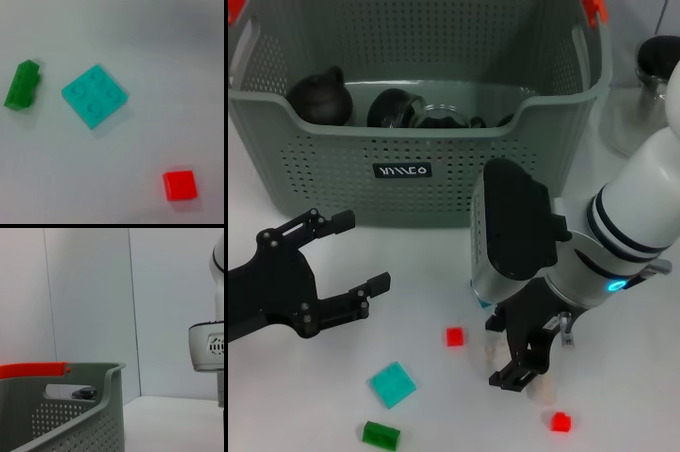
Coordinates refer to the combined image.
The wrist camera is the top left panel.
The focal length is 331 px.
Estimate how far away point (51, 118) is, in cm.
21.8
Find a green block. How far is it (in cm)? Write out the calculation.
Pixel: (21, 85)
Opposite edges: (16, 110), (33, 61)
Apparent span = √((33 - 16)² + (110 - 61)²) = 52 px
Physical span ≈ 3.4 cm
Depth = focal length × physical span / apparent span = 331 × 3.4 / 52 = 21.6 cm
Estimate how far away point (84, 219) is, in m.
0.196
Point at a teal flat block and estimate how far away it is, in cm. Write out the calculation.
Pixel: (94, 95)
Opposite edges: (79, 76), (112, 115)
Apparent span = √((112 - 79)² + (115 - 76)²) = 51 px
Physical span ≈ 3.3 cm
Depth = focal length × physical span / apparent span = 331 × 3.3 / 51 = 21.4 cm
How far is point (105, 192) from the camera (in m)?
0.200
